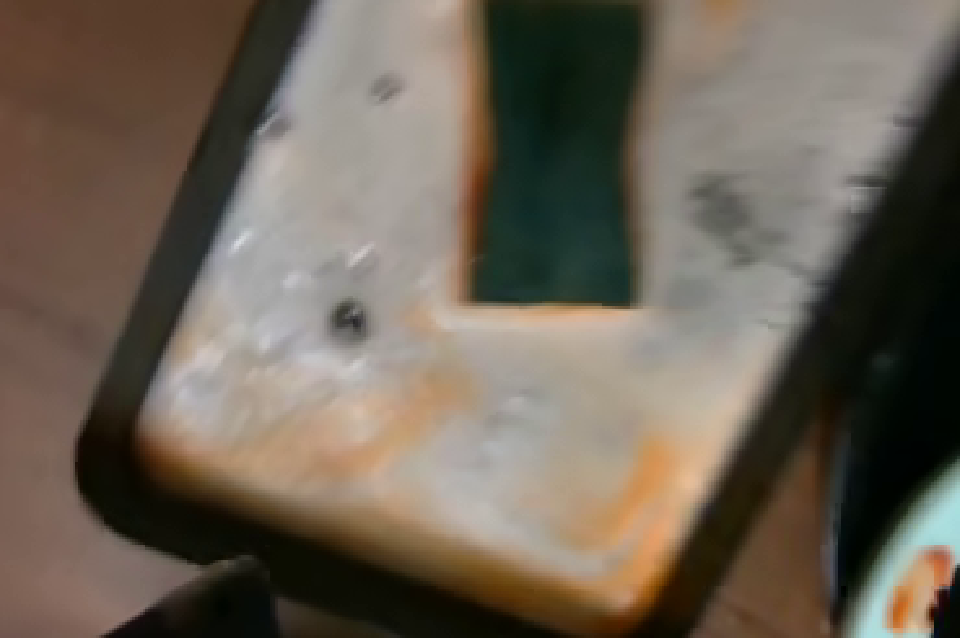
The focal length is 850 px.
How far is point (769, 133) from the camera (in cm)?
25.1
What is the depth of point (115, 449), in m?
0.25
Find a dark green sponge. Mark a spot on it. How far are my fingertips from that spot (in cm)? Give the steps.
Where the fingertips would meet: at (598, 605), depth: about 9.5 cm
Dark green sponge: at (561, 149), depth: about 24.7 cm
Ahead = object depth - fingertip depth = 24.7 - 9.5 = 15.2 cm
Right of the fingertips: about -1.2 cm
Down from the fingertips: about -8.0 cm
Distance = sqrt(ahead^2 + right^2 + down^2) = sqrt(15.2^2 + (-1.2)^2 + (-8.0)^2) = 17.2 cm
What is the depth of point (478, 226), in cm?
25.0
